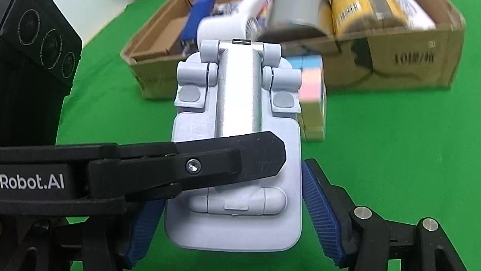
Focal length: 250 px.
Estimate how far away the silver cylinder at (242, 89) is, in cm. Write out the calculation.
True size ≈ 2.1 cm
Edges: (217, 89), (261, 90)
Apparent size = sqrt((261 - 217)^2 + (90 - 89)^2) = 44 px
Depth = focal length * true size / apparent size = 250 * 2.1 / 44 = 11.9 cm
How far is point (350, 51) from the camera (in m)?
0.233
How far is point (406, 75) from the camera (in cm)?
23.2
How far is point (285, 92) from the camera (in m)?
0.126
